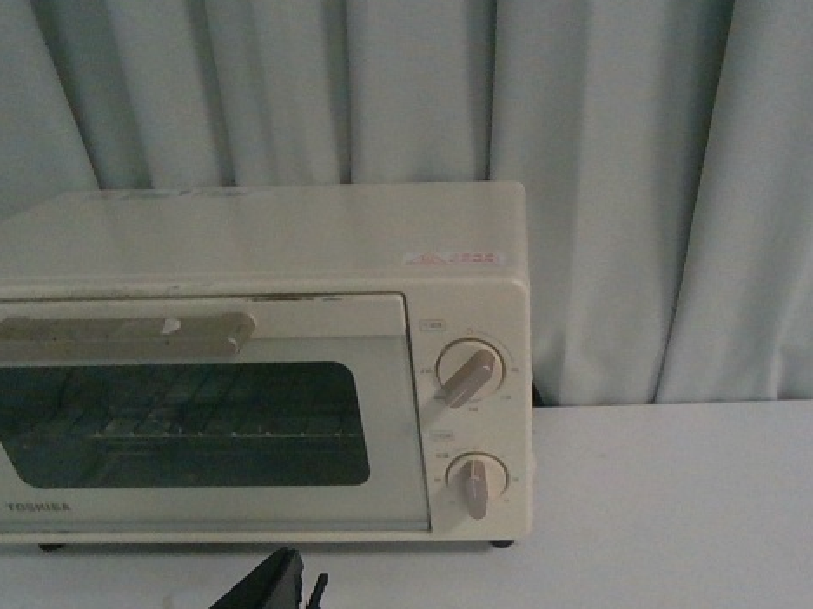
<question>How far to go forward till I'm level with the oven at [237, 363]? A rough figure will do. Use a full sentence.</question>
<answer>Along the gripper's pointing direction, the oven at [237, 363] lies ahead of the fingertips by 10 inches.</answer>
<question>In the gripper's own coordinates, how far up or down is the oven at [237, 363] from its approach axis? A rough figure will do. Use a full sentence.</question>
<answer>The gripper's vertical error to the oven at [237, 363], expressed in its own frame, is 4 inches down.</answer>
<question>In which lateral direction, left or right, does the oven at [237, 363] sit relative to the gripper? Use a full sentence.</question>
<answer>Relative to the gripper, the oven at [237, 363] is on the left.</answer>
